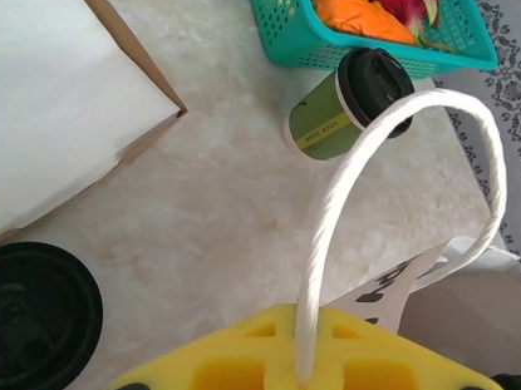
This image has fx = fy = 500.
### What depth does the camera see the loose black lid at?
Estimated at 28.6 centimetres.

### The loose black lid sits on which side of the fingers, left or right?
Easy: left.

